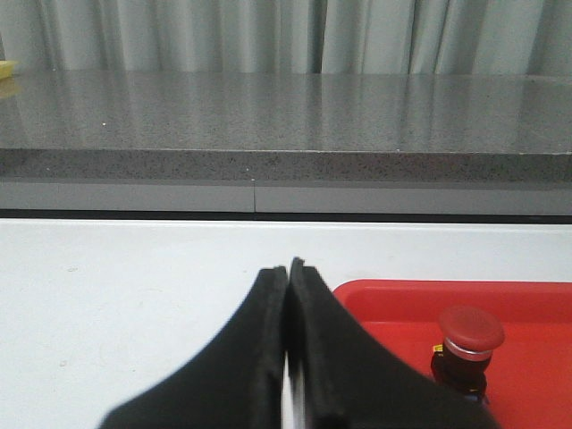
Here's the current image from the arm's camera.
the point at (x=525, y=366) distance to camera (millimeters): 344
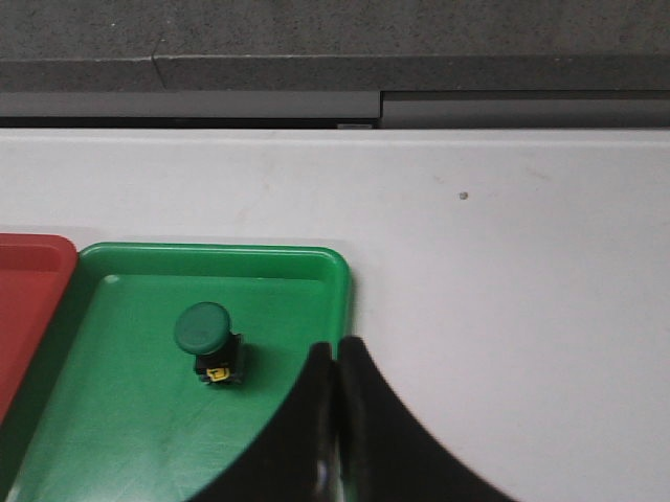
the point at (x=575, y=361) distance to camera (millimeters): 400
